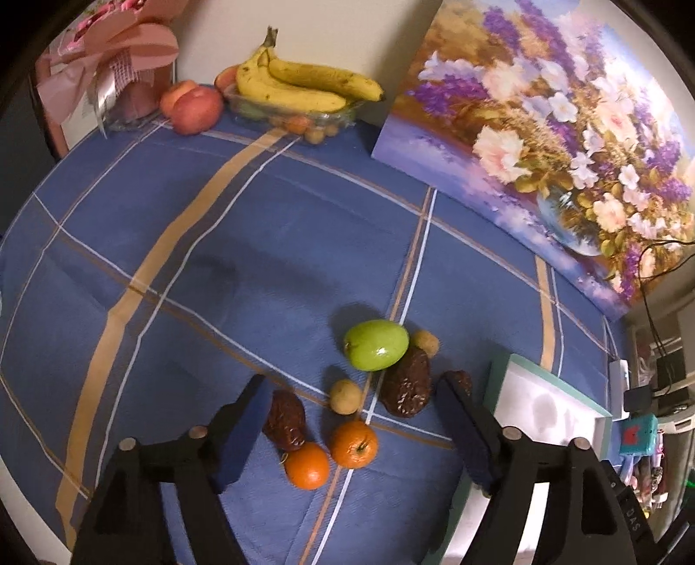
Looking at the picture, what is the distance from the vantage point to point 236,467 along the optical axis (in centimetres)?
6.6

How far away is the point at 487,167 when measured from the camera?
0.281 meters

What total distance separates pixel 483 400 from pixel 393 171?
0.299 metres

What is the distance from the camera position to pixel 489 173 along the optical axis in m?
0.286

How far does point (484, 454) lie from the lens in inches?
2.53

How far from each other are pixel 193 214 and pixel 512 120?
0.379 m

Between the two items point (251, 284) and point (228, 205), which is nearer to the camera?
point (251, 284)

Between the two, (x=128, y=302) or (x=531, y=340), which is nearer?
(x=128, y=302)

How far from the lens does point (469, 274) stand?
0.282m

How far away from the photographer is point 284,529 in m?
0.148

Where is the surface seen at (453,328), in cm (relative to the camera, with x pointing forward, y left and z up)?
(25.0, -10.0, -2.2)

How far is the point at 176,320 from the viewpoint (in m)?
0.187

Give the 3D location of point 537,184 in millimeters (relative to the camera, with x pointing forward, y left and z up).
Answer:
(268, -251, 164)

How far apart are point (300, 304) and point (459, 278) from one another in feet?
0.566

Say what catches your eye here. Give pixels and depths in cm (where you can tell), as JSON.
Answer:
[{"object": "small yellowish fruit", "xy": [345, 397], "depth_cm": 18.4}, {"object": "peach", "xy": [191, 109], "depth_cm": 23.4}, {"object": "dark wrinkled fruit", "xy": [286, 420], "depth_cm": 15.6}, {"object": "clear dish", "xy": [339, 118]}, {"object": "larger dark brown fruit", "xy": [407, 387], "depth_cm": 18.9}, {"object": "flower painting", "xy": [556, 131]}]

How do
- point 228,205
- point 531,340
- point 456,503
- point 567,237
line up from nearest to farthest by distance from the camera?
point 456,503
point 228,205
point 531,340
point 567,237

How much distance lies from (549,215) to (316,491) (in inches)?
17.09

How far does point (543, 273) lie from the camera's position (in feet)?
1.089
